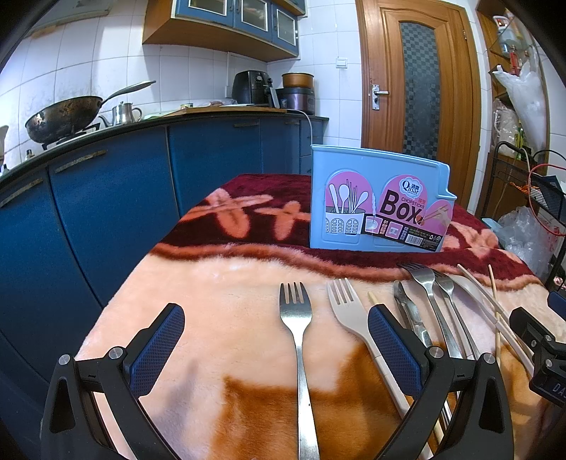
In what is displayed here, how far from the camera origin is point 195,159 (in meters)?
0.67

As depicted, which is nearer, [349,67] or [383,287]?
[383,287]

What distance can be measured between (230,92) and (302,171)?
758 mm

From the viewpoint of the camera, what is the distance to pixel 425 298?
16.5 centimetres

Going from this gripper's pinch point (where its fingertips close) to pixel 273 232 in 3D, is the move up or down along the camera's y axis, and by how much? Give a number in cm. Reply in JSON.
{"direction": "up", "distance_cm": 4.7}

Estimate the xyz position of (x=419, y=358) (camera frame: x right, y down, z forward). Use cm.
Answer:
(5.2, 4.3, 5.9)

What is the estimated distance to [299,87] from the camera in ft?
3.93

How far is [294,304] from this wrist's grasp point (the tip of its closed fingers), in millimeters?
41

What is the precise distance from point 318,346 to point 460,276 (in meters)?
0.18

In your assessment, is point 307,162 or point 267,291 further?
point 307,162

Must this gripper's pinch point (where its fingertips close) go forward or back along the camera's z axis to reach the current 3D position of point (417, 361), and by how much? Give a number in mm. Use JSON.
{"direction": "back", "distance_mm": 72}

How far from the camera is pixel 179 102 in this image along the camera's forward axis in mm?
955

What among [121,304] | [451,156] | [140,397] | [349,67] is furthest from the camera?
[349,67]

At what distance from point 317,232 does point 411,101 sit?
1.40 meters

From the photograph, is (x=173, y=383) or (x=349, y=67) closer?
(x=173, y=383)

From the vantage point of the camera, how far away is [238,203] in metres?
0.36

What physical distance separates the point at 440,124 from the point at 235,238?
1503 millimetres

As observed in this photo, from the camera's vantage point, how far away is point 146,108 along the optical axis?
2.659ft

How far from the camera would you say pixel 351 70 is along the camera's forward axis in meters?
1.12

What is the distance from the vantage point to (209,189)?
30.17 inches

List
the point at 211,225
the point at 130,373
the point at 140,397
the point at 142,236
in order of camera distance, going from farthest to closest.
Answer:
the point at 142,236, the point at 211,225, the point at 140,397, the point at 130,373

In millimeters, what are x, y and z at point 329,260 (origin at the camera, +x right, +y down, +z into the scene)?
(54, 19, 224)

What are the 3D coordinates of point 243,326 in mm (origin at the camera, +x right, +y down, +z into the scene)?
(-26, 63, 154)

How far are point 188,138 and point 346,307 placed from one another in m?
0.69

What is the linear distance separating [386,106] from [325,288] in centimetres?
142.7

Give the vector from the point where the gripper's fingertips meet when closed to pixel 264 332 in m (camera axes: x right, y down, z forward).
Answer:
(-0.010, 0.031, 0.019)

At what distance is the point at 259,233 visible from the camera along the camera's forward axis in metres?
0.28
